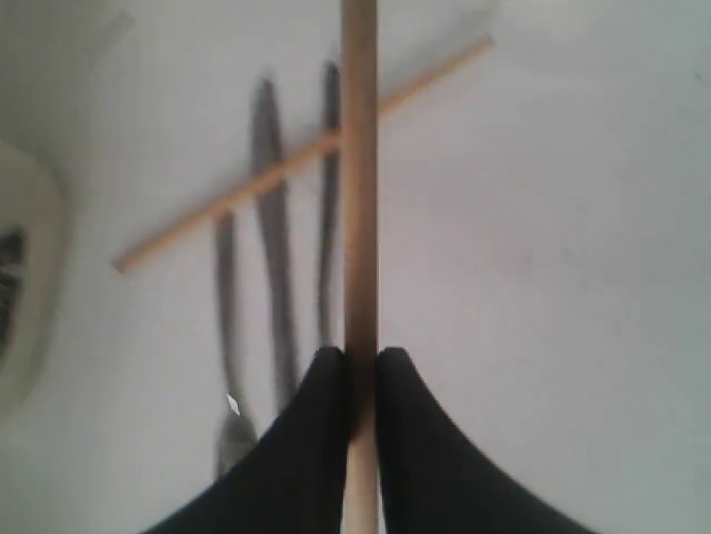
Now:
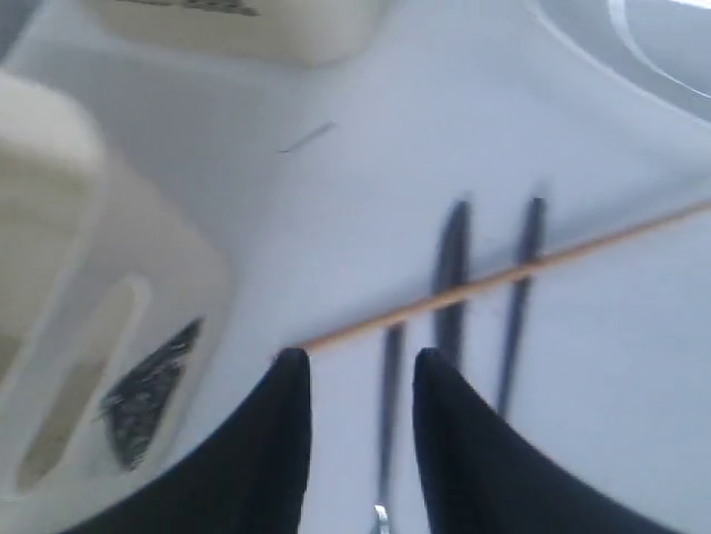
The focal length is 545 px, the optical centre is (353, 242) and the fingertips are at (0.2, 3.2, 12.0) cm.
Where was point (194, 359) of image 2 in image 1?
[30, 272]
